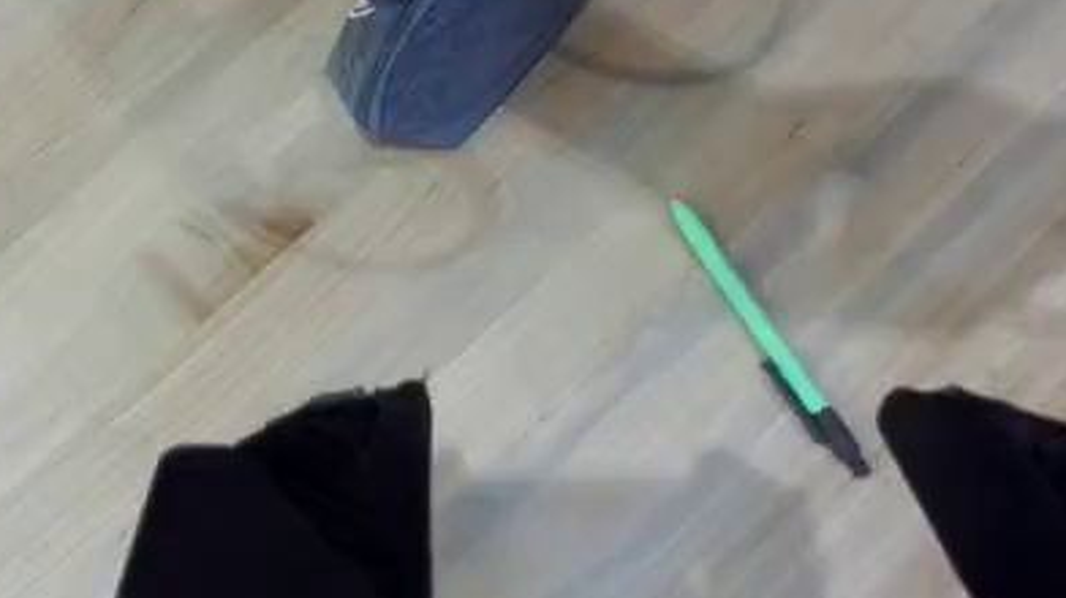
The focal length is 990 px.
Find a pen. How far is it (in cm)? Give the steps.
Location: (762, 338)
Opposite edges: (672, 203), (858, 474)
Span in pixels = √((858 − 672)² + (474 − 203)²) = 329 px
Actual span ≈ 14.4 cm
Depth = focal length × actual span ÷ span in pixels = 990 × 14.4 ÷ 329 = 43.3 cm
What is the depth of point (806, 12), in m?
0.477
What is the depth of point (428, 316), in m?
0.454
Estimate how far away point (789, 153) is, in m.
0.463
